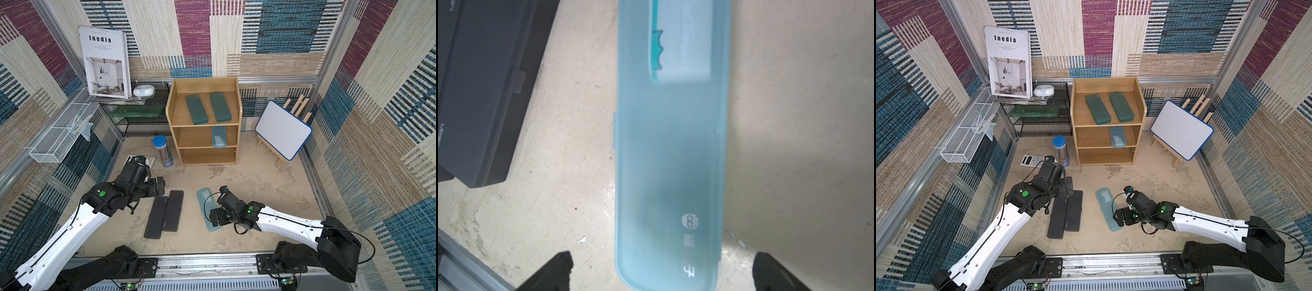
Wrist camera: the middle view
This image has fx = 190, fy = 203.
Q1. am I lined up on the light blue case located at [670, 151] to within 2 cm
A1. no

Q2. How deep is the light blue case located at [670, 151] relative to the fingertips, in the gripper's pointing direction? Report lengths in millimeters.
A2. Still 56 mm.

